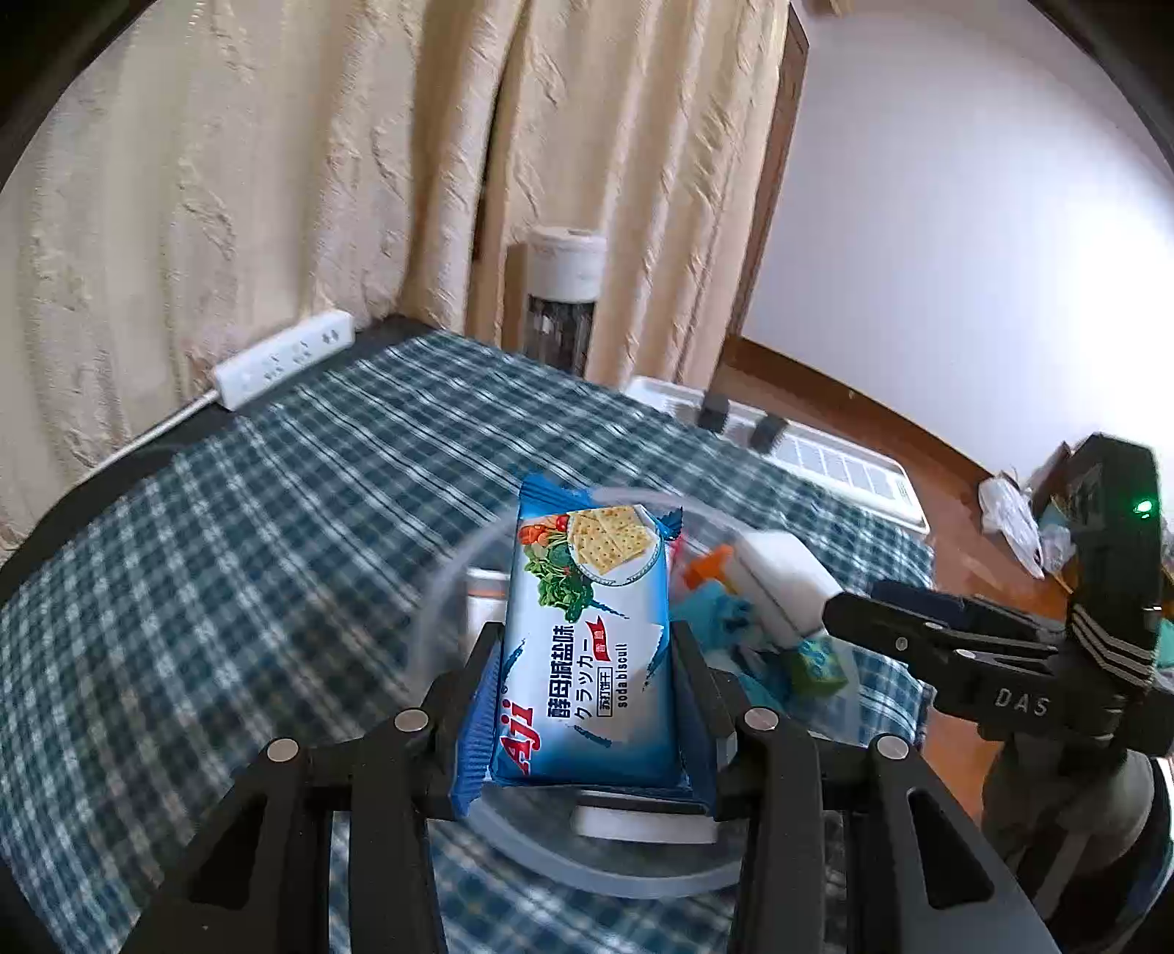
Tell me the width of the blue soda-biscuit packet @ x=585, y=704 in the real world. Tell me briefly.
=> Just about 1.6 in.
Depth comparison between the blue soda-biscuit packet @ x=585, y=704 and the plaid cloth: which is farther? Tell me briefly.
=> The plaid cloth, it's more distant.
